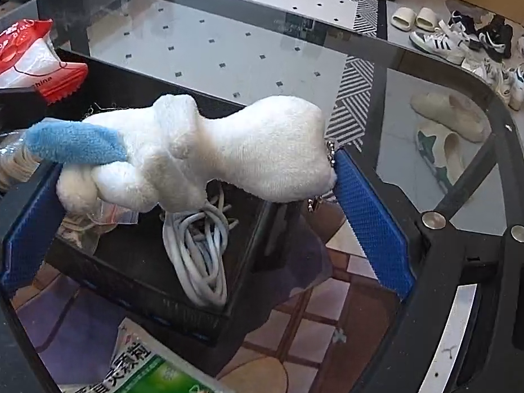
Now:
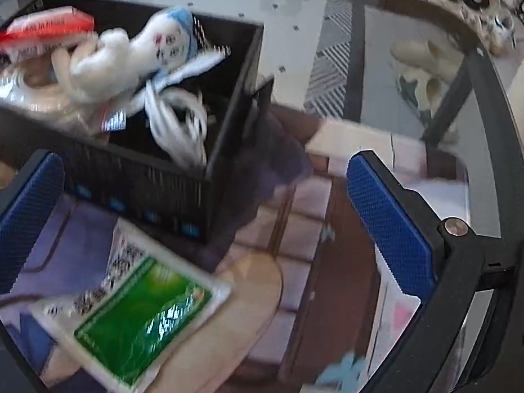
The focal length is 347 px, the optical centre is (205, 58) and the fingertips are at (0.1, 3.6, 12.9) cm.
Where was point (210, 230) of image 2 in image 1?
[220, 337]
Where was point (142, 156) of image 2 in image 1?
[157, 284]
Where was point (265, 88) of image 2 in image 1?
[290, 205]
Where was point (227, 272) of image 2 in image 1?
[232, 374]
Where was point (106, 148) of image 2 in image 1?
[118, 270]
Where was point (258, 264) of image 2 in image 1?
[265, 367]
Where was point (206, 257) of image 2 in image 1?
[214, 356]
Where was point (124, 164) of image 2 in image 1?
[136, 286]
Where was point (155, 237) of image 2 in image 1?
[162, 339]
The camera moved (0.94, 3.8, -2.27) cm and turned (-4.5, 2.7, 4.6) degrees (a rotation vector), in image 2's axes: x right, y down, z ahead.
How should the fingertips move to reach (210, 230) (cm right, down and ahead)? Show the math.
Match in image 1: (220, 337)
Lens distortion: too large to triangulate
Estimated depth ≈ 16.6 cm
Right of the camera ≈ 0.3 cm
Down from the camera ≈ 9.0 cm
From the fingertips = (right, down, depth) - fingertips = (0.3, 9.0, 16.6) - (0.1, 3.6, 12.9) = (0.2, 5.4, 3.7) cm
Between the fingers? no
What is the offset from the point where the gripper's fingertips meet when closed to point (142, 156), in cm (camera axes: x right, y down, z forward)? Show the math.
Match in image 1: (157, 284)
Lens distortion: too large to triangulate
Estimated depth ≈ 13.7 cm
Right of the camera ≈ -2.6 cm
Down from the camera ≈ 4.1 cm
From the fingertips = (right, down, depth) - fingertips = (-2.6, 4.1, 13.7) - (0.1, 3.6, 12.9) = (-2.7, 0.5, 0.8) cm
Between the fingers? maybe
